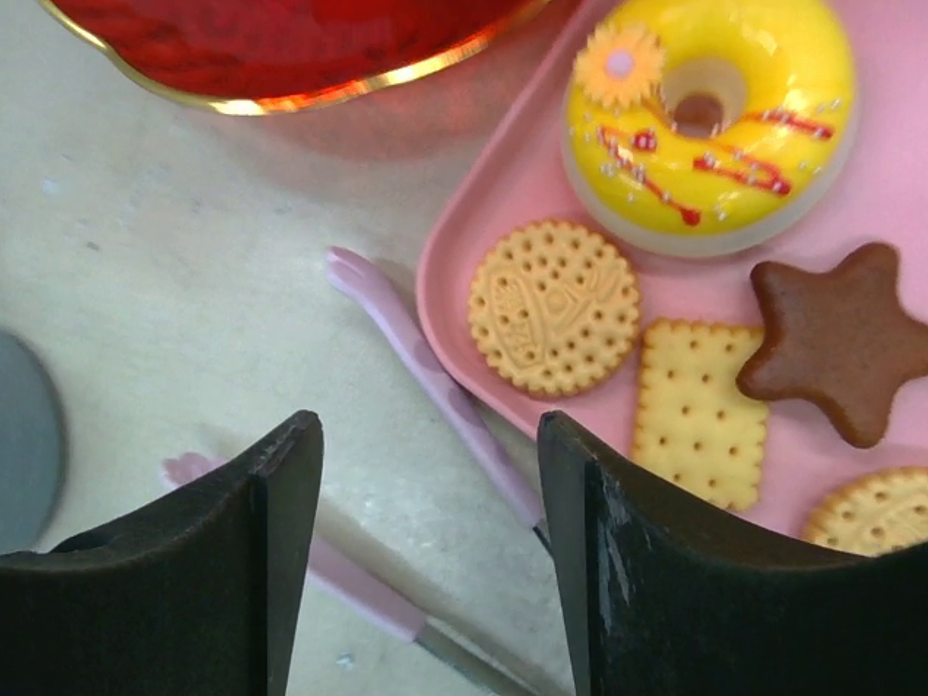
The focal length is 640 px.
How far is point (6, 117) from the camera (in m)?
0.256
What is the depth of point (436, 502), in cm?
20.1
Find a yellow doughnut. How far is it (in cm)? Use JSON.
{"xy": [709, 94], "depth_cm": 15.1}
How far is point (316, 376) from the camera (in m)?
0.213
